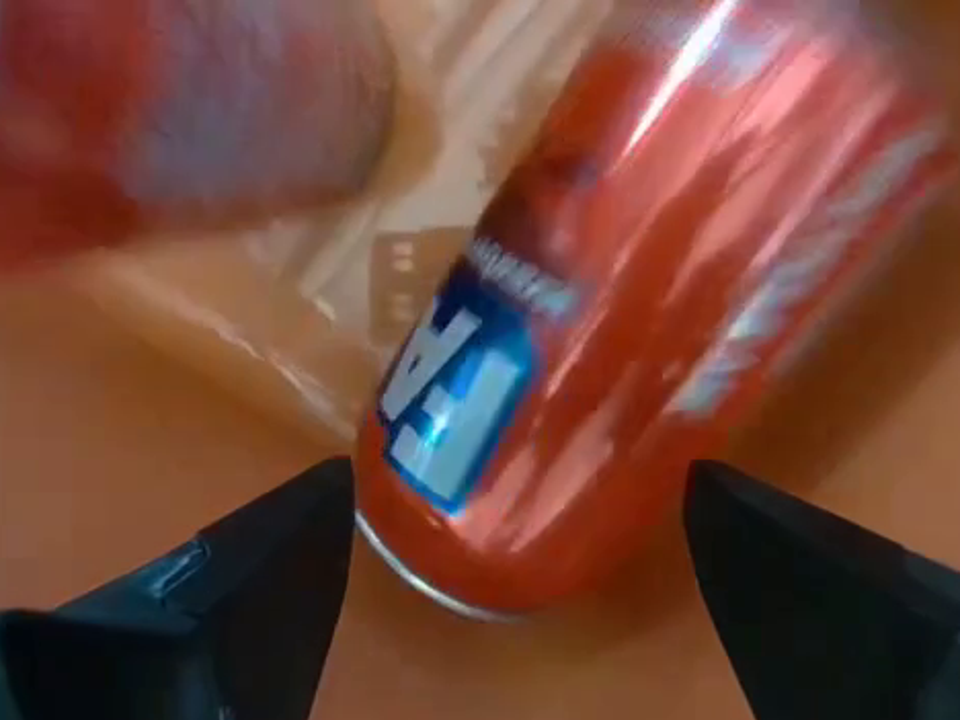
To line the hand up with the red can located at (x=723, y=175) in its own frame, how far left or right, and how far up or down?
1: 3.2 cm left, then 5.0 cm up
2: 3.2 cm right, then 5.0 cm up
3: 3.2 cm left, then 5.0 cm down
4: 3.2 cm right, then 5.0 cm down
2: 3.2 cm right, then 5.0 cm up
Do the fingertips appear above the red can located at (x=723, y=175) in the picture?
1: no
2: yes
1: no
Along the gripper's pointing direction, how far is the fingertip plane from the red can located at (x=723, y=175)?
0.7 cm
